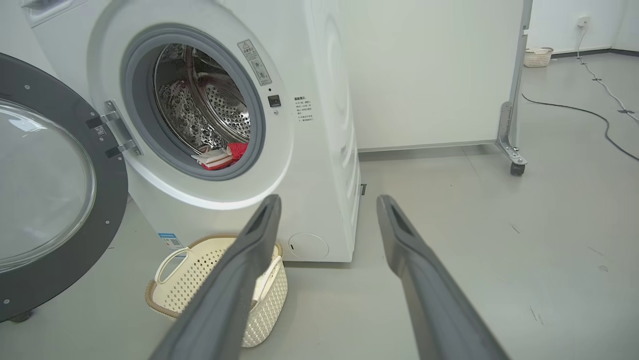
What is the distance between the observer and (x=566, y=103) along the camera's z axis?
4.331 ft

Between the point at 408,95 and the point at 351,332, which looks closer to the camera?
the point at 351,332

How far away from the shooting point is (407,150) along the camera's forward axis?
119.2cm

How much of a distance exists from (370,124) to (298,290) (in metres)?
0.71

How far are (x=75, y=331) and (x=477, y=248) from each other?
1.11 metres

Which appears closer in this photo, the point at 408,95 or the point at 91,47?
the point at 91,47

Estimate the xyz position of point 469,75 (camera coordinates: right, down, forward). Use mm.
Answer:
(535, -357, 859)

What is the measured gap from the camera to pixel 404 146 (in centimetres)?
107.4

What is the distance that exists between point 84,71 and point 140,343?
62.0cm

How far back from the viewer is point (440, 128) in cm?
99.6

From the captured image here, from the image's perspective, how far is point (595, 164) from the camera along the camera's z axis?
84.5cm

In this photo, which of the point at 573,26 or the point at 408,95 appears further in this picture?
the point at 573,26

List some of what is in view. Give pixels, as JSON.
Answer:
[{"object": "basket", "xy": [189, 285]}, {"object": "black cable", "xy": [608, 125]}]

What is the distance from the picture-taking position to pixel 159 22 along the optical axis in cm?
41.1

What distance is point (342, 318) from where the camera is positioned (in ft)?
1.79

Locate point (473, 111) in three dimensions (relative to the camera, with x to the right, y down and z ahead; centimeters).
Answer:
(59.3, -24.9, 93.1)

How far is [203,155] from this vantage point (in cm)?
62.7

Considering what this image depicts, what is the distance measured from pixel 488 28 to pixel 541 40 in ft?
7.19
